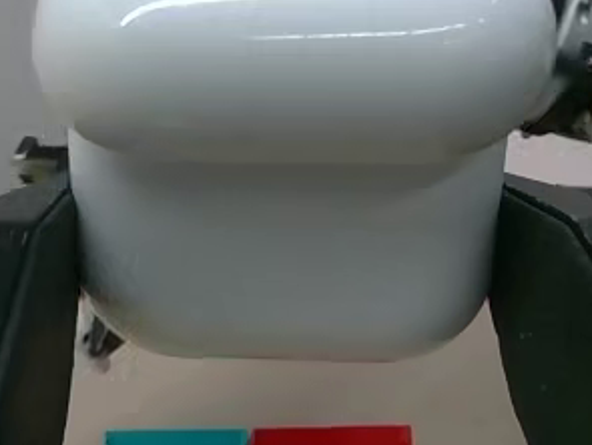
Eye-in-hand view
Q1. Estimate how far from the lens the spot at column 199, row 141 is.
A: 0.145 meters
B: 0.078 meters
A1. B

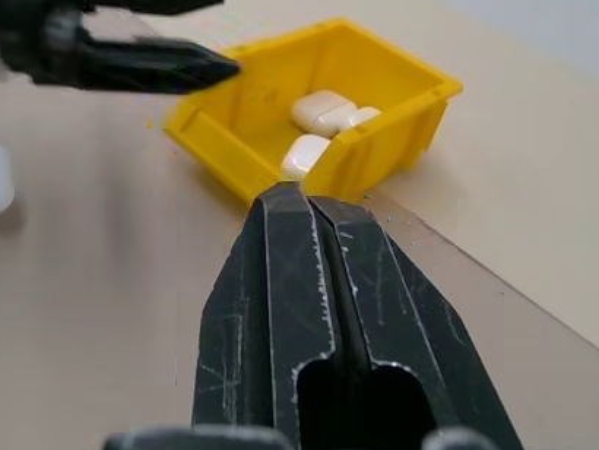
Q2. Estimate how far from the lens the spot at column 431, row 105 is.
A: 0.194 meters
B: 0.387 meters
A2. B

